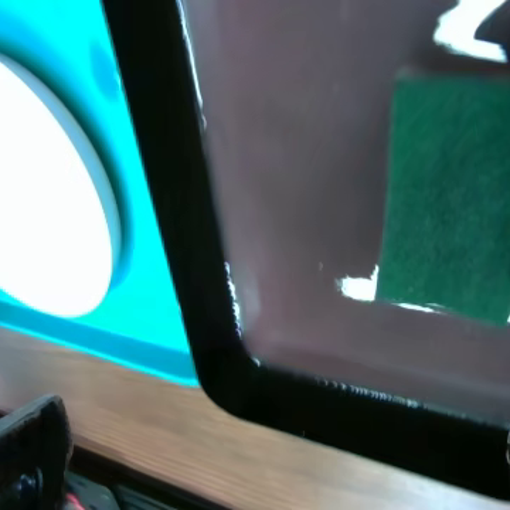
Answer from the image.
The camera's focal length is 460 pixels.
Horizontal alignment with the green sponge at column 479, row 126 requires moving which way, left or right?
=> The answer is right.
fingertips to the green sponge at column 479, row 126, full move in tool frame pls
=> It's 6.2 cm to the right, 4.7 cm up and 8.2 cm forward.
